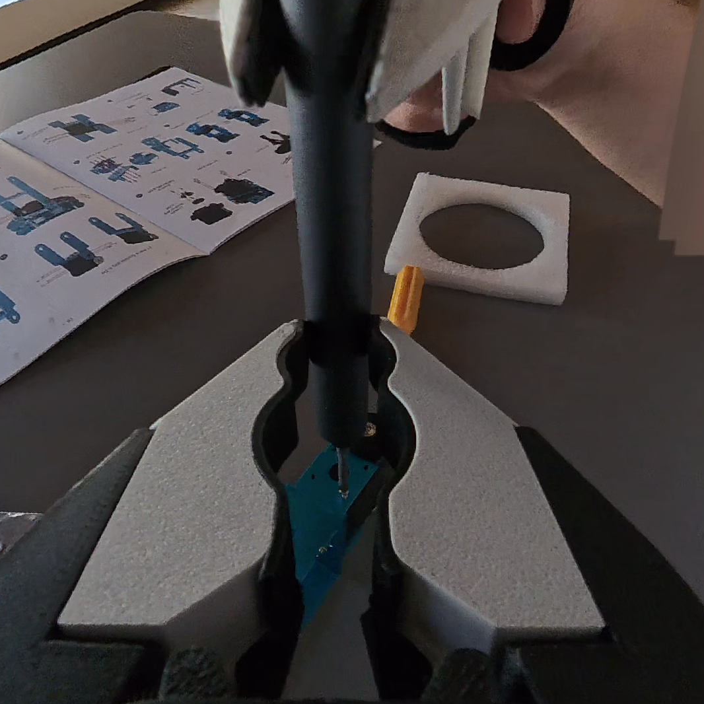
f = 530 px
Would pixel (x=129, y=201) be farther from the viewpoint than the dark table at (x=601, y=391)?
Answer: yes
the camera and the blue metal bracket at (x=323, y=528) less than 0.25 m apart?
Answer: yes
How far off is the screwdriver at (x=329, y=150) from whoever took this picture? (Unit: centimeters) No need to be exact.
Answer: 10 cm
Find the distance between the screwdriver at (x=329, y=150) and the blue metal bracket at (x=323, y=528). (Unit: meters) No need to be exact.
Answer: 0.14 m
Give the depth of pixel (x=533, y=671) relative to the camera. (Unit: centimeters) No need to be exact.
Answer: 6 cm
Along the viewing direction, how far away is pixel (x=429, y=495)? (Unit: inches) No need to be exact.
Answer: 3 in
